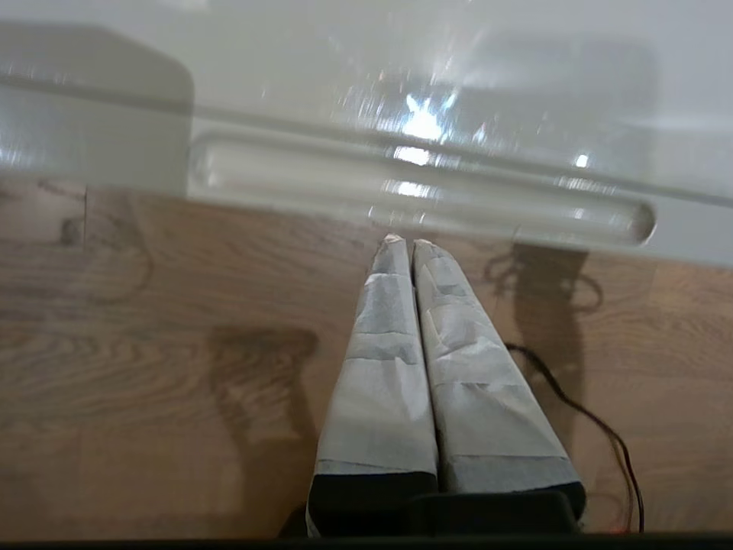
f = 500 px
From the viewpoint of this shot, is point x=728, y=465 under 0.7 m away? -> nope
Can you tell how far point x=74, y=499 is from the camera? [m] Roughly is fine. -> 0.77 m
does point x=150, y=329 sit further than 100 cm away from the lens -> nope
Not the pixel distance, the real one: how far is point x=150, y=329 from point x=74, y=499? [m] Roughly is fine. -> 0.30 m
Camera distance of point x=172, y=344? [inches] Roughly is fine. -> 29 in
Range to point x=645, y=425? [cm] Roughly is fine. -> 99 cm
